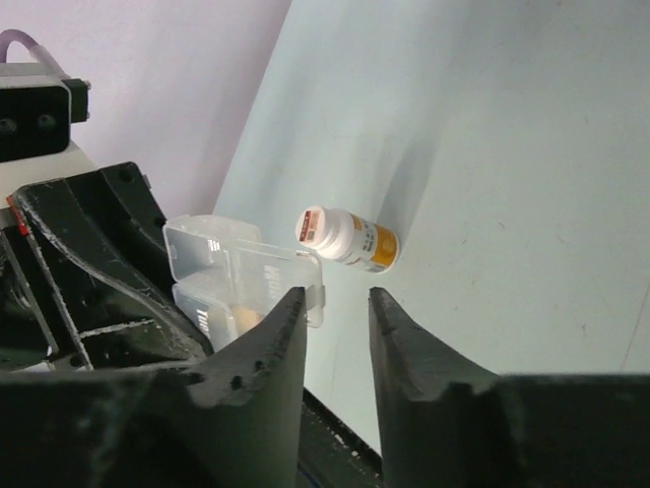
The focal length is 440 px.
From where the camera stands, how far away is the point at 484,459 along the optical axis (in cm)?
4.3

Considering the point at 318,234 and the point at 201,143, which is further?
the point at 201,143

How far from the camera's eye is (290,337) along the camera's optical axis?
0.100 m

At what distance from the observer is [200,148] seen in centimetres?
80.8

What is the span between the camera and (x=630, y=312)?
292 mm

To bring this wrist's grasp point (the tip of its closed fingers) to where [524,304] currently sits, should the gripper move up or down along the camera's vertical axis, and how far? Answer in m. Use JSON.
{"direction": "down", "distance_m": 0.031}

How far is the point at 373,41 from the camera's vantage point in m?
0.580

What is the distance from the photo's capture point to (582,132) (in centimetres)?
34.5

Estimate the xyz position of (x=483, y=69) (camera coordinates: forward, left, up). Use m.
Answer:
(0.433, -0.160, 0.175)

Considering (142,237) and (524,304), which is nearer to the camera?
(142,237)

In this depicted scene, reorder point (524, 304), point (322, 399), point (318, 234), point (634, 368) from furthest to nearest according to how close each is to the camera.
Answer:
1. point (322, 399)
2. point (318, 234)
3. point (524, 304)
4. point (634, 368)

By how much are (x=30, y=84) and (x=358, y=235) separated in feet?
0.900

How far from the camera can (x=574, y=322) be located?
0.316 m

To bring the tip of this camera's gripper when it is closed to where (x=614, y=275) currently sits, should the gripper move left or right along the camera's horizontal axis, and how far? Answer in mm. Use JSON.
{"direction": "right", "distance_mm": 203}

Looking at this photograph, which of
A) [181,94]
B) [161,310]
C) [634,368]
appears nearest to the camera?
[161,310]

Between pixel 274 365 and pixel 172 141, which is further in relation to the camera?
pixel 172 141

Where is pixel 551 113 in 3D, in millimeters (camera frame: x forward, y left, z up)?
(368, -196, 112)

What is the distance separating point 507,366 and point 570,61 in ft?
0.870

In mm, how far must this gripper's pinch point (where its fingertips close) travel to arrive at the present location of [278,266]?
32

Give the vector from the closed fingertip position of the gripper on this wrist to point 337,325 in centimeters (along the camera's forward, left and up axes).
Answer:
(34.8, -1.0, -7.5)

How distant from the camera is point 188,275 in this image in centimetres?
18.2

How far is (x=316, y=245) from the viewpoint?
40.4 cm

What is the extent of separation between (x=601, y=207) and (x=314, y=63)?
19.16 inches

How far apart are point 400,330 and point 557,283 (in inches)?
11.15

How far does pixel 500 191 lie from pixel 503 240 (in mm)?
46

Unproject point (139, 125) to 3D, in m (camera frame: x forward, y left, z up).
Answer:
(0.740, 0.310, 0.198)

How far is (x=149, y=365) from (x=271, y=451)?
16.5 cm
